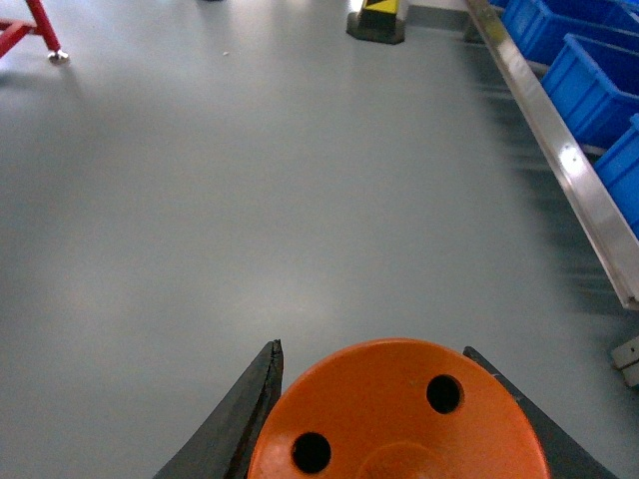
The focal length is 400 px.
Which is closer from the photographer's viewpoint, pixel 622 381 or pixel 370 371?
pixel 370 371

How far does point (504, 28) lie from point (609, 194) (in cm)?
96.4

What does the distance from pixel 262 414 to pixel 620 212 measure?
1241 millimetres

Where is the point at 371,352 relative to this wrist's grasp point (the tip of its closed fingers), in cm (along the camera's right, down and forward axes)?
(-0.1, -0.6, -3.6)

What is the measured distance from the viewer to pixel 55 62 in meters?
1.797

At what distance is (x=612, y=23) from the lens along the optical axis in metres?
1.747

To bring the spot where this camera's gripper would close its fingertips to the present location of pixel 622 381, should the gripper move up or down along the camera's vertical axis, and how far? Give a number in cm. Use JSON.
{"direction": "down", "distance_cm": 36.4}

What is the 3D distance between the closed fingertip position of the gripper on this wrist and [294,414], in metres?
0.036

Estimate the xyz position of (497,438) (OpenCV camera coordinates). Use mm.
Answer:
(26, 29, 61)

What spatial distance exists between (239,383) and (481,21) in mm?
2205

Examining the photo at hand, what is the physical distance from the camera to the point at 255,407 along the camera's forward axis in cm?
6.2

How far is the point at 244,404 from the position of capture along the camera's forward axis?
8.2 centimetres

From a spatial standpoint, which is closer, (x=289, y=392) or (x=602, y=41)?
(x=289, y=392)

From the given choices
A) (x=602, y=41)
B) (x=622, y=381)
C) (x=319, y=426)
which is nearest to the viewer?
(x=319, y=426)

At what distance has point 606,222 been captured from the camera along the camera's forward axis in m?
1.052

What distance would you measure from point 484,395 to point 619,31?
198.5cm

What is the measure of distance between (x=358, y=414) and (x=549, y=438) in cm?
4.4

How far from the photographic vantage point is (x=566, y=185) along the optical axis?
47.49 inches

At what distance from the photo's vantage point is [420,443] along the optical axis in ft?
0.205

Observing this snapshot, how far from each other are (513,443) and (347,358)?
1.12 inches

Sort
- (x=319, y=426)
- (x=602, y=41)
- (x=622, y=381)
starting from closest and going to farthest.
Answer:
(x=319, y=426), (x=622, y=381), (x=602, y=41)

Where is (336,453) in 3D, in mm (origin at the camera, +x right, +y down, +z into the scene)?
(2, 32, 62)

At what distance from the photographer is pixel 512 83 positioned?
60.69 inches

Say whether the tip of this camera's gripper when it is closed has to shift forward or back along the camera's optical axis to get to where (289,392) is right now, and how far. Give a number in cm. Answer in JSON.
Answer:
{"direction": "back", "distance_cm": 3.4}

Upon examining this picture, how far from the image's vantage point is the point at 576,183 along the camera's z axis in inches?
45.95

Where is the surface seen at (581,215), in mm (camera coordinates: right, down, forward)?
(734, -97, 1134)

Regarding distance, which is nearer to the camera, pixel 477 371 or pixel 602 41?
pixel 477 371
